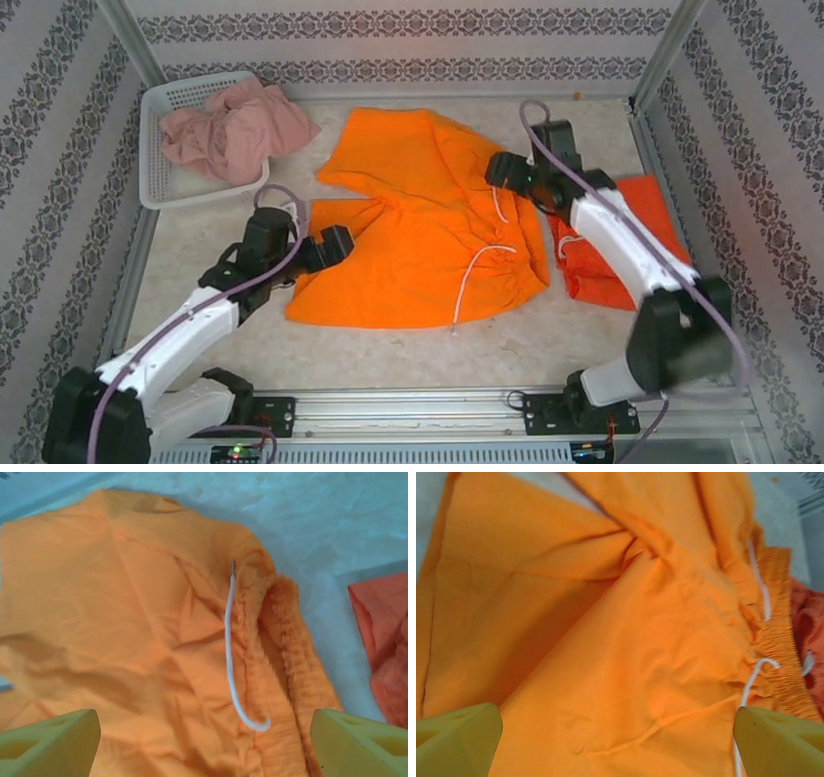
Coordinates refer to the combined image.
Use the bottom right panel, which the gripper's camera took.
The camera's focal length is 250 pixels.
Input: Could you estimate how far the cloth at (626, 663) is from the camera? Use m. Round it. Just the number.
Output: 0.24
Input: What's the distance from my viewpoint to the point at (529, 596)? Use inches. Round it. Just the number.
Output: 8
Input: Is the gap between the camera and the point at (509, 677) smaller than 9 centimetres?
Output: nope
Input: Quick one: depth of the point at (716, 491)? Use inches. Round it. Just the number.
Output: 14
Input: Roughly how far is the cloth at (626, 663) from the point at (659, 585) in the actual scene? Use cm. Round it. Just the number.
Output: 9
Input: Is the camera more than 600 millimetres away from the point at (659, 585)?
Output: nope
